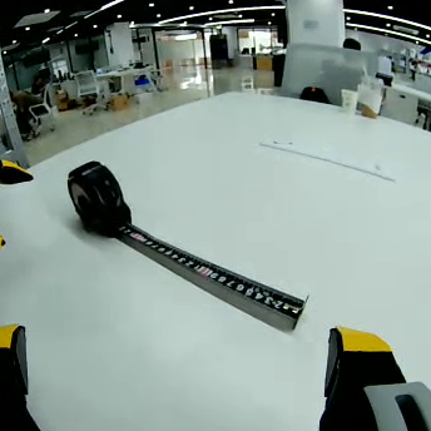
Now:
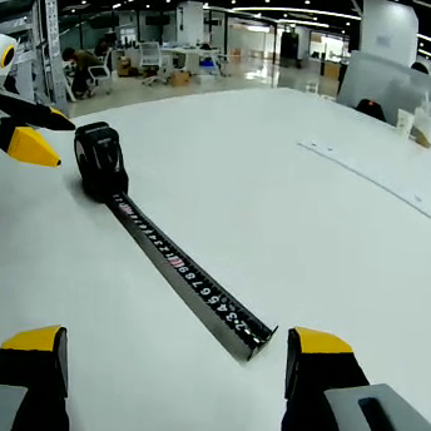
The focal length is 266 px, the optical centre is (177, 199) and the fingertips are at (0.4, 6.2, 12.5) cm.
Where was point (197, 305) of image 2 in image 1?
[238, 301]
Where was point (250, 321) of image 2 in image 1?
[284, 299]
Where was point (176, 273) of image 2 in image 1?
[209, 281]
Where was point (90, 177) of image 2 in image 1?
[93, 215]
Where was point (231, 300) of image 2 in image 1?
[263, 287]
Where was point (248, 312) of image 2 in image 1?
[280, 292]
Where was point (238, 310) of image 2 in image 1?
[272, 293]
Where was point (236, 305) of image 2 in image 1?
[268, 290]
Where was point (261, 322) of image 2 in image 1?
[293, 297]
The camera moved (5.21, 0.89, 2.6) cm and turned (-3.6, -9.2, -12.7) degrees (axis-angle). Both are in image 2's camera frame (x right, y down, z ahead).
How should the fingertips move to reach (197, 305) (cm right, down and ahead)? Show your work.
Match in image 1: (238, 301)
Lens distortion: small
Without the rotation = (238, 301) rotated by (3.6, 9.2, 12.7) degrees = (259, 302)
Parallax in x = 259 − 197 = 62 px
Pixels from centre = 259 − 177 = 82 px
Depth = (focal length × move right − pixels from centre × move ahead) / parallax = (266 × 5.21 − 82 × 2.6) / 62 = (1385.86 − 213.2) / 62 = 1172.66 / 62 = 18.9 cm
Right of the camera ≈ 1.5 cm
Down from the camera ≈ 8.0 cm
From the fingertips = (right, down, depth) − fingertips = (1.5, 8.0, 18.9) − (0.4, 6.2, 12.5) = (1.1, 1.8, 6.4) cm
If I closed now, would that point be between the fingertips? no
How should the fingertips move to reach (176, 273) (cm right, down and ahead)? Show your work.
Match in image 1: (209, 281)
Lens distortion: small
Without the rotation = (209, 281) rotated by (3.6, 9.2, 12.7) degrees = (235, 275)
Parallax in x = 235 − 176 = 59 px
Pixels from centre = 235 − 177 = 58 px
Depth = (focal length × move right − pixels from centre × move ahead) / parallax = (266 × 5.21 − 58 × 2.6) / 59 = (1385.86 − 150.8) / 59 = 1235.06 / 59 = 20.9 cm
Right of the camera ≈ -0.1 cm
Down from the camera ≈ 6.0 cm
From the fingertips = (right, down, depth) − fingertips = (-0.1, 6.0, 20.9) − (0.4, 6.2, 12.5) = (-0.5, -0.2, 8.4) cm
If I closed now, would that point be between the fingertips? no
